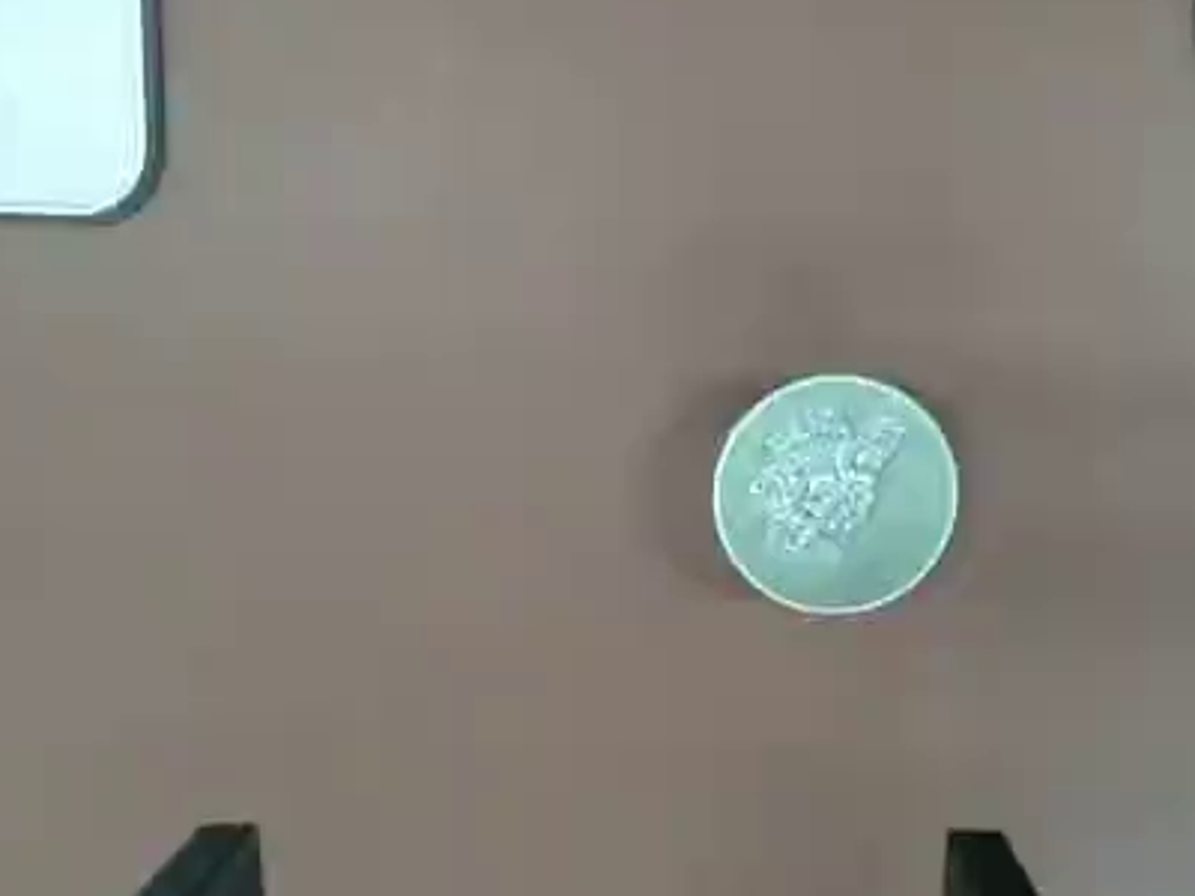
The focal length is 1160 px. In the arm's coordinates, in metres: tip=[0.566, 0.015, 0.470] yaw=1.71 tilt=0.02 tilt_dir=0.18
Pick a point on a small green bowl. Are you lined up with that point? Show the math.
Small green bowl: at (888, 554)
Going straight down, the gripper lands at: (670, 437)
Offset right in the image ≈ 0.110 m
Offset up in the image ≈ -0.054 m
Image right, in the arm's axes = (cos(yaw), sin(yaw)) = (cos(1.71), sin(1.71)) = (-0.139, 0.990)
Image up, in the arm's axes = (-sin(yaw), cos(yaw)) = (-0.990, -0.139)
Move = offset right × image right + offset up × image up = 0.110 × (-0.139, 0.990) + (-0.054) × (-0.990, -0.139) = (0.038, 0.116) m
New position = tip + move = (0.566, 0.015) + (0.038, 0.116) = (0.604, 0.131) m
Length of the move = √(0.038² + 0.116²) = 0.122 m
Lined up (within 0.02 m)? 0.122 ≥ 0.02, so no
